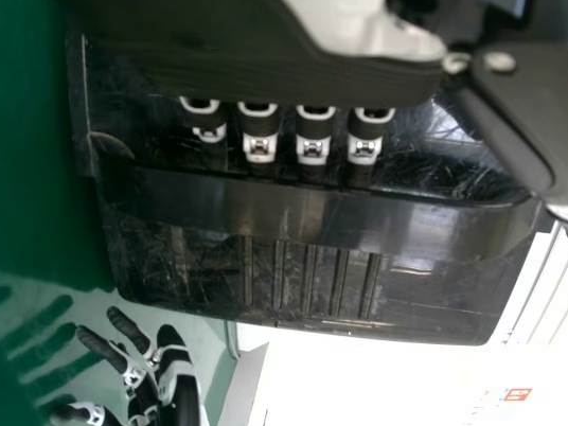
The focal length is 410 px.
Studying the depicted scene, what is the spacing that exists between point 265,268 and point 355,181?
0.078 m

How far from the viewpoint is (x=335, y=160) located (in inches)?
6.42

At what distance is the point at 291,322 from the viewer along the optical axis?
23.0 centimetres

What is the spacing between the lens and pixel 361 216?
0.508 ft

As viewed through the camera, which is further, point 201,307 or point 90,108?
point 201,307

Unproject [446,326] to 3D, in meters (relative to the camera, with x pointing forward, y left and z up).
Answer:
(0.215, -0.090, -0.064)

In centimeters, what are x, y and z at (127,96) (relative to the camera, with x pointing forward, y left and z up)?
(16.2, 6.6, 4.8)

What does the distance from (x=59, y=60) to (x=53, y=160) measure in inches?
1.86

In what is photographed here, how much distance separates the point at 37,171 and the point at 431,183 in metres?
0.171

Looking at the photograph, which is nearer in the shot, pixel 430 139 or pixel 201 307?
pixel 430 139

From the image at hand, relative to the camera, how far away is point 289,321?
0.755 ft

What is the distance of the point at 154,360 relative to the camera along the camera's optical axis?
7.72 inches

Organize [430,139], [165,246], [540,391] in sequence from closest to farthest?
[430,139] < [165,246] < [540,391]

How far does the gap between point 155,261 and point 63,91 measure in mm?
101

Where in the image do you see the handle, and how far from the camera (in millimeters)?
(332, 216), 157 millimeters

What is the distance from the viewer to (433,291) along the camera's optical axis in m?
0.203

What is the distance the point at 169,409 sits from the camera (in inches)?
6.20

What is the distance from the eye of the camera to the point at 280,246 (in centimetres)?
20.2
